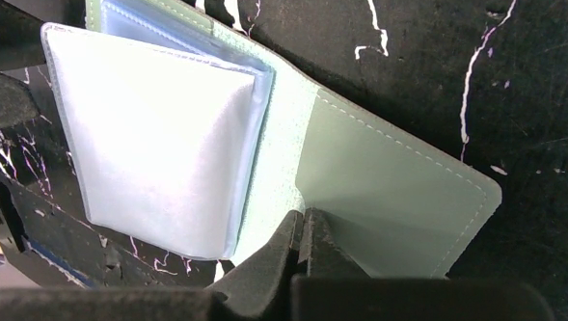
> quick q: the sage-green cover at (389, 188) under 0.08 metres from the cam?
No
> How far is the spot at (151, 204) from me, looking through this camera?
About 0.172 metres from the camera.
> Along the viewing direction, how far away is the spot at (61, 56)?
About 0.143 metres from the camera.
